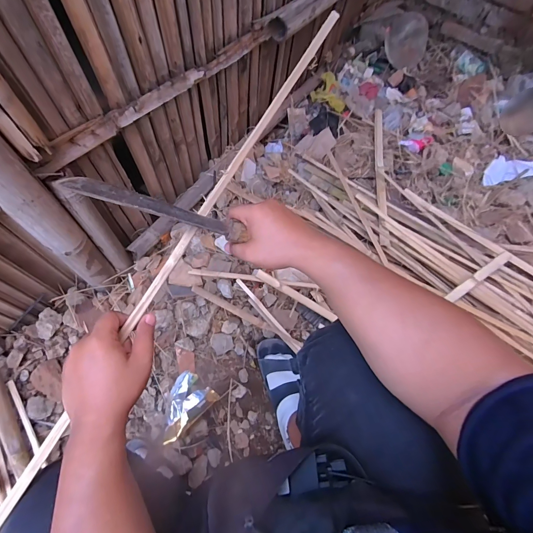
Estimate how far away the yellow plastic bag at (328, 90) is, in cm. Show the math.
Edge pixels: (312, 91), (346, 108)
Physical size ~ 13.6 cm
Size in the image = sqrt((346 - 312)**2 + (108 - 91)**2) = 38 px
Focal length ~ 300 px
Distance = focal length * physical size / size in the image = 300 * 13.6 / 38 = 107.4 cm
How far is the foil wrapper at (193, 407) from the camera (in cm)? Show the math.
Edge pixels: (163, 444), (216, 393)
Physical size ~ 16.7 cm
Size in the image = sqrt((216 - 163)**2 + (444 - 393)**2) = 74 px
Distance = focal length * physical size / size in the image = 300 * 16.7 / 74 = 67.7 cm
